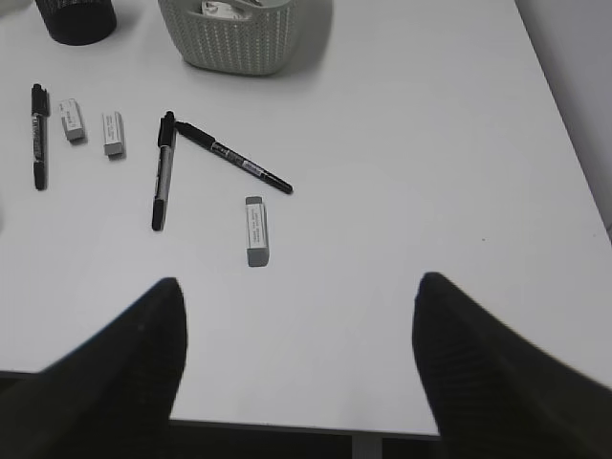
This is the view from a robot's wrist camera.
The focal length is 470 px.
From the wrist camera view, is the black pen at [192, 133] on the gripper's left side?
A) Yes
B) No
A) Yes
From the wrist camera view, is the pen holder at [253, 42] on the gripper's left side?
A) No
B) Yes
B) Yes
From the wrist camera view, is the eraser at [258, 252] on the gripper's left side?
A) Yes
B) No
A) Yes
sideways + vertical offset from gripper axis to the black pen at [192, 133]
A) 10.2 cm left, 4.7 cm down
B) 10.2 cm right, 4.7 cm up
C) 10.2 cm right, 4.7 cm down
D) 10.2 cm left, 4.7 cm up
A) 10.2 cm left, 4.7 cm down
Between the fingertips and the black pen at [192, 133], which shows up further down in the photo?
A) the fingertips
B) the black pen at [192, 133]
A) the fingertips
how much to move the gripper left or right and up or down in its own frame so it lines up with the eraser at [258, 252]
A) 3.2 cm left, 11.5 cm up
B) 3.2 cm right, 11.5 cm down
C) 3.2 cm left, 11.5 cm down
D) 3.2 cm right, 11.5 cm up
C) 3.2 cm left, 11.5 cm down
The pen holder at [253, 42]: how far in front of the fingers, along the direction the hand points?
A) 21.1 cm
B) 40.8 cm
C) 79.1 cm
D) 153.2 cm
B) 40.8 cm
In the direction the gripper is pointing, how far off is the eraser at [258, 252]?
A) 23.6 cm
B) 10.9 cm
A) 23.6 cm
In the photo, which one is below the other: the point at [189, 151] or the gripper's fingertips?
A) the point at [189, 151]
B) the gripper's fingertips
B) the gripper's fingertips
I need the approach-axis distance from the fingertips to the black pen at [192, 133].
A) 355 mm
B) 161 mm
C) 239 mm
A) 355 mm
